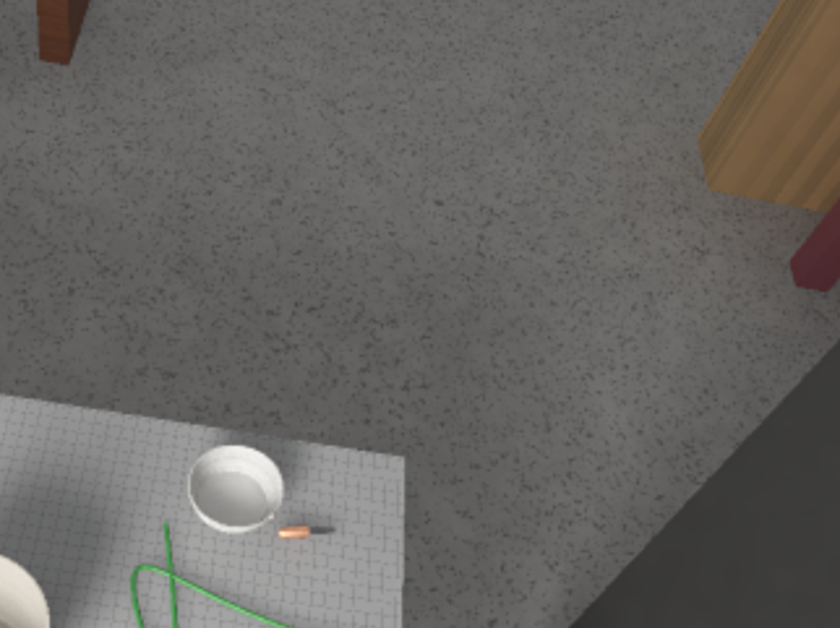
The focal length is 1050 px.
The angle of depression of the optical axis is 47°.
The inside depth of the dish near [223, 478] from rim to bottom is 3.3 cm.
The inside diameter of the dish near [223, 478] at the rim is 9.7 cm.
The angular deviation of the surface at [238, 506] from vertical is 90°.
